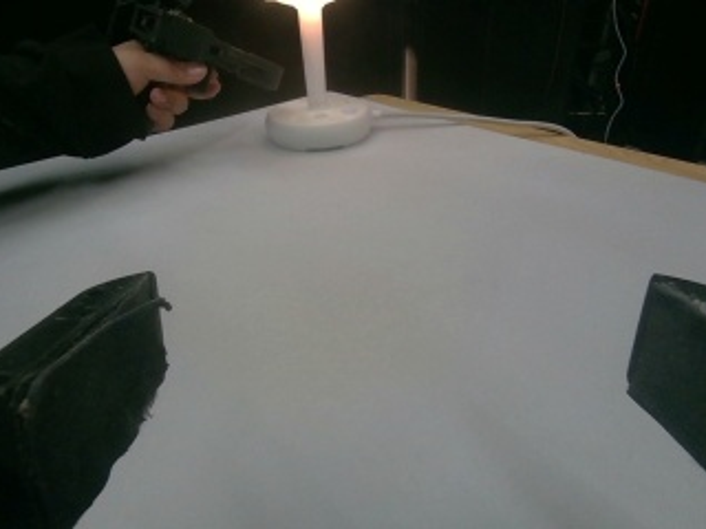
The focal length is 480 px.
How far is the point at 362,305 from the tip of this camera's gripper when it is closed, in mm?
166

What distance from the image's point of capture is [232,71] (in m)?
0.439

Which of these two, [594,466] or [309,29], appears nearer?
[594,466]

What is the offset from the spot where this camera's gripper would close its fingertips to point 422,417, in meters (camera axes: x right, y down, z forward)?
(0.023, 0.060, 0.096)

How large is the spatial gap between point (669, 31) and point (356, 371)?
5.923ft

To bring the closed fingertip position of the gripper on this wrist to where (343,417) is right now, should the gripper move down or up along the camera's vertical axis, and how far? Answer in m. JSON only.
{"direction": "down", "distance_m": 0.061}

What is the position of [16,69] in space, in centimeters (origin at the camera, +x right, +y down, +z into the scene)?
(-26.1, -15.2, 36.5)

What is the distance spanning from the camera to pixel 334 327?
0.262m

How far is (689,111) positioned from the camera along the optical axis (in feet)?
5.100

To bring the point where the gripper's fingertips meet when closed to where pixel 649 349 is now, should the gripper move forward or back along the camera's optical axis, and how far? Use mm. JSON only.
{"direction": "back", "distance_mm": 26}

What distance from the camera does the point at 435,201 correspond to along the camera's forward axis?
0.389 m

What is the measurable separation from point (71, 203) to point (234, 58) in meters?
0.196

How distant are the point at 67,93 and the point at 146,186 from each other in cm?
9.8

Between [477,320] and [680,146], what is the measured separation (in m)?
1.746

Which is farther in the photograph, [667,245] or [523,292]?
[667,245]

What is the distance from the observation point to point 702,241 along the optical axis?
318mm

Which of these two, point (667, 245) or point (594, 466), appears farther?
point (667, 245)

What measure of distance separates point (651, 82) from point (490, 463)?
183.3 cm

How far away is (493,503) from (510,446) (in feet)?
0.089

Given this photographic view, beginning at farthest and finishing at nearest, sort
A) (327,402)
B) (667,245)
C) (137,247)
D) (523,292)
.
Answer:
(137,247)
(667,245)
(523,292)
(327,402)

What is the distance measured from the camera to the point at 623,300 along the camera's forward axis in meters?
0.269

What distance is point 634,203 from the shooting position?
1.210ft

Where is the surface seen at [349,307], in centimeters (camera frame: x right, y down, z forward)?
(-0.2, 2.5, 27.7)

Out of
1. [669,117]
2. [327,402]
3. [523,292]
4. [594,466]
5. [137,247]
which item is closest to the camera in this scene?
[594,466]

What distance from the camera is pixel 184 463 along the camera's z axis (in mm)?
193

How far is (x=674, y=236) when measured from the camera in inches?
12.79

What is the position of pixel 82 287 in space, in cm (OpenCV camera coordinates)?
(-17.3, 1.5, 30.3)
